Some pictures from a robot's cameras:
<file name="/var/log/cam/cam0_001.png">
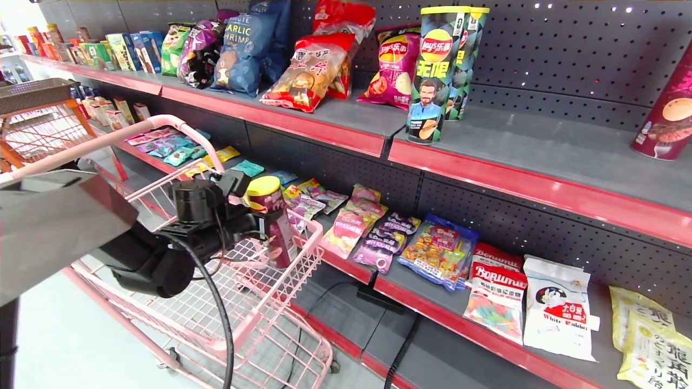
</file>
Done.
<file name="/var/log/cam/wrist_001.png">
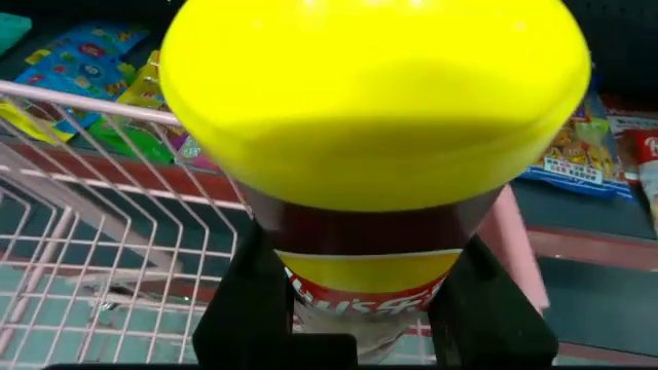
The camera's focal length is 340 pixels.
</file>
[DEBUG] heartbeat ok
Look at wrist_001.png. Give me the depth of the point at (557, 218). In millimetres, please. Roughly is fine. 431 mm.
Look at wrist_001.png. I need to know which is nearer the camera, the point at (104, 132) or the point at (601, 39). The point at (104, 132).
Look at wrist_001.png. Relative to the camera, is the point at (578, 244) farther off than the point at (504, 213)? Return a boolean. True
